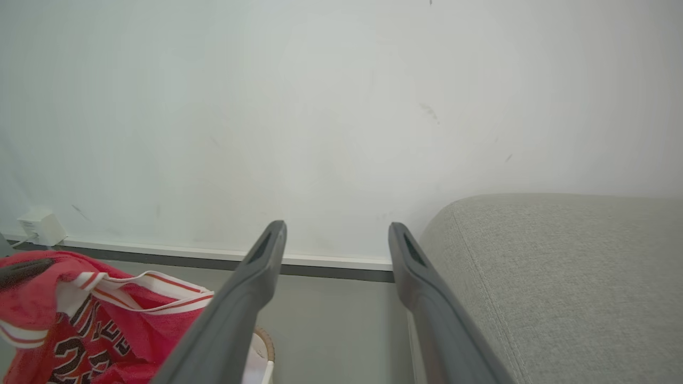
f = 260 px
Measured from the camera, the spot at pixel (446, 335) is 0.060 m away.
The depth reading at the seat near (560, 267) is 0.239 m.
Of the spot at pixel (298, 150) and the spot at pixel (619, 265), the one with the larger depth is the spot at pixel (298, 150).
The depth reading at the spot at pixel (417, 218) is 0.578 m.
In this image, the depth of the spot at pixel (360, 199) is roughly 0.569 m.
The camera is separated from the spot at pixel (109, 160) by 0.594 m.
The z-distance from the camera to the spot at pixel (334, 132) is 0.499 m.
